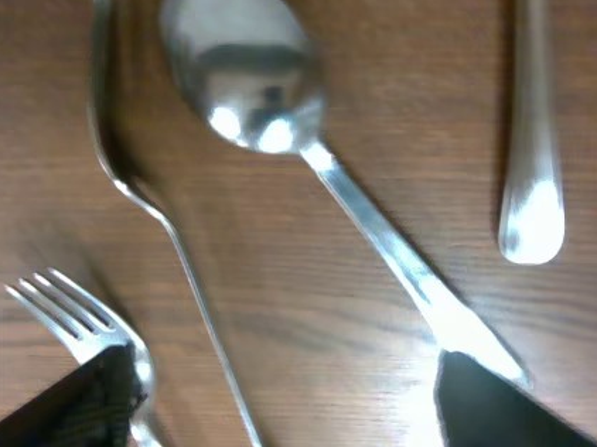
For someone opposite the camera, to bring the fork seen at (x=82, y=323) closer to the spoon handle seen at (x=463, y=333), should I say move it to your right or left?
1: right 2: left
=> 2
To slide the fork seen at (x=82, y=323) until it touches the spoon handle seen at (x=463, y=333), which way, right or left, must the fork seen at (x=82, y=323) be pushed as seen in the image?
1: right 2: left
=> 1
